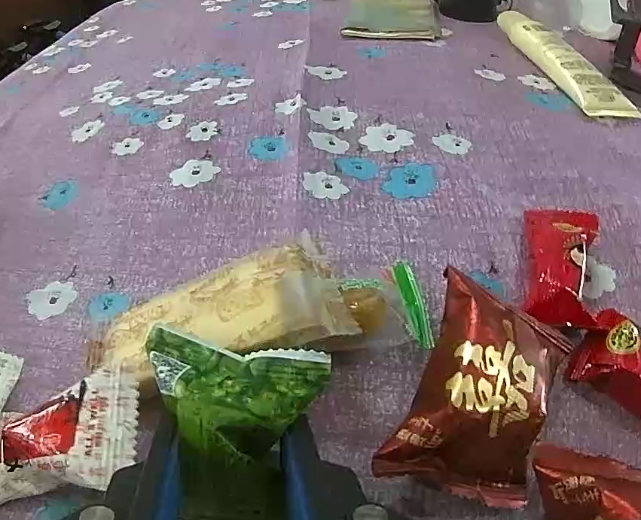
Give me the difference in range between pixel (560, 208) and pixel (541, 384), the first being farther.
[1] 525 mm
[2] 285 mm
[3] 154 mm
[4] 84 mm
[4]

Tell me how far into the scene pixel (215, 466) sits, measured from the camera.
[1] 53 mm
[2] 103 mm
[2]

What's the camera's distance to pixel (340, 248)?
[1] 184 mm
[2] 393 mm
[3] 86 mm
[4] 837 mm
[1]

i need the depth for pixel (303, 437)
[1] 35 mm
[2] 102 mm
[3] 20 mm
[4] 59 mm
[2]

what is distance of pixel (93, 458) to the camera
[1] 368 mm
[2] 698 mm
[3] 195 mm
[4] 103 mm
[4]

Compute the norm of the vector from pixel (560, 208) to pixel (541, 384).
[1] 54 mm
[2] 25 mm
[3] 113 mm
[3]

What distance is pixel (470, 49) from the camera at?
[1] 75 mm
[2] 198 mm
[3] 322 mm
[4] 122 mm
[3]

